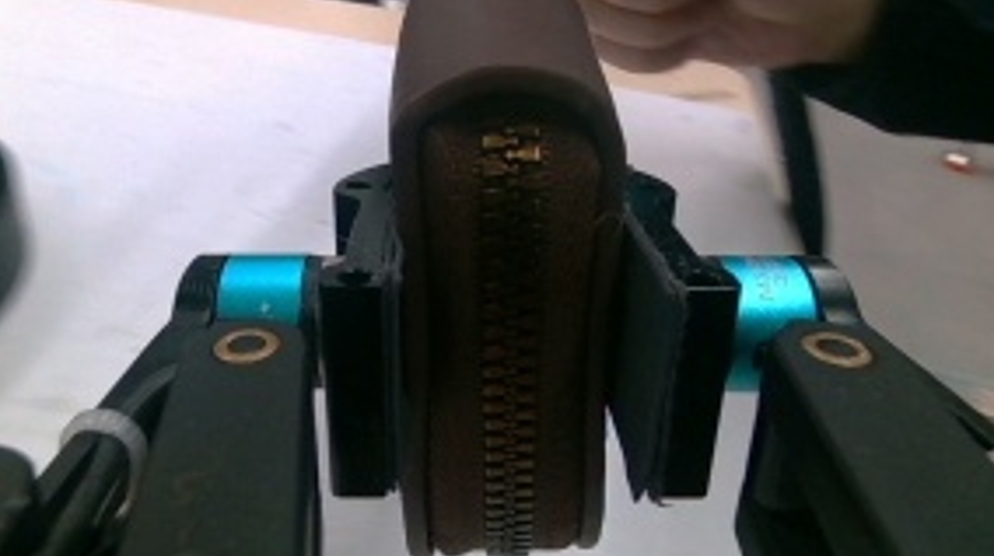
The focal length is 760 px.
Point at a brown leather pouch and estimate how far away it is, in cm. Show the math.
Pixel: (505, 131)
Edges: (400, 232), (617, 232)
Span in the image = 617 - 400 = 217 px
True span ≈ 2.4 cm
Depth = focal length × true span / span in the image = 760 × 2.4 / 217 = 8.4 cm
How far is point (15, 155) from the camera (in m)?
0.34
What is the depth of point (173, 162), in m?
0.34
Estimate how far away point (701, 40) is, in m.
0.28
